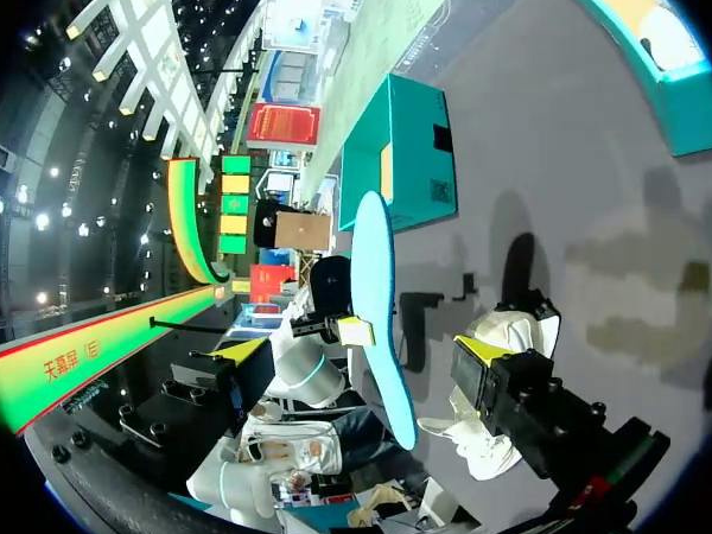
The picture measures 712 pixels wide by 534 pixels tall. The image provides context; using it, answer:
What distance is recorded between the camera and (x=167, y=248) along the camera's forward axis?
19.987 ft

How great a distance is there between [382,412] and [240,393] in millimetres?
779

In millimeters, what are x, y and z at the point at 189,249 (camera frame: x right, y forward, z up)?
(-4964, 6304, 437)

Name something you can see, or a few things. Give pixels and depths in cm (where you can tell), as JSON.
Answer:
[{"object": "shoe", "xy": [495, 453]}, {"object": "insole", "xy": [381, 323], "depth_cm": 20.5}]

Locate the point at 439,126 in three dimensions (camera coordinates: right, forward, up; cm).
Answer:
(17.1, 43.7, 28.6)

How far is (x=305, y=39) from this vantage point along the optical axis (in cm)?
467.8

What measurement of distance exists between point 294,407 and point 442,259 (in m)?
2.023

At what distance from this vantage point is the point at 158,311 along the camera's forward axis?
18.272ft

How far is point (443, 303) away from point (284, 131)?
24.610 ft

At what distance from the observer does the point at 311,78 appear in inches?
237.66

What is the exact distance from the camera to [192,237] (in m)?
6.189

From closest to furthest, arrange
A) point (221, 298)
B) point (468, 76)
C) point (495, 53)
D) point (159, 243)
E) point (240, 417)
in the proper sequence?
1. point (240, 417)
2. point (495, 53)
3. point (468, 76)
4. point (159, 243)
5. point (221, 298)

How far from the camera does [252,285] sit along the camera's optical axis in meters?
7.137

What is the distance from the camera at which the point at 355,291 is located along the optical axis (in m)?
0.258

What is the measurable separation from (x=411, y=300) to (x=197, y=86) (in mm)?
8820

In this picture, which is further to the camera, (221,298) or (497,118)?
(221,298)

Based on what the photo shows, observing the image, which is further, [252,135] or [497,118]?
[252,135]

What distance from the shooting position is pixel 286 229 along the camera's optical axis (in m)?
5.029
